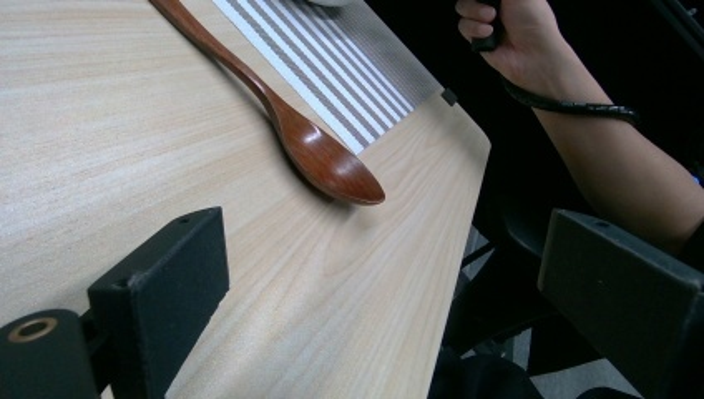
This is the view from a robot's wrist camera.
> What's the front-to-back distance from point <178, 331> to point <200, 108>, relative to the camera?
9.6 centimeters
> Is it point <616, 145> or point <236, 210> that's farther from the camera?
point <616, 145>
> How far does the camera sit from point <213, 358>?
10.8 centimeters
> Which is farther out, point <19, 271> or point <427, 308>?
point <427, 308>
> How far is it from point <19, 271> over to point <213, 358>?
5.5 centimeters
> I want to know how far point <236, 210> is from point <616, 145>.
36.4 centimeters
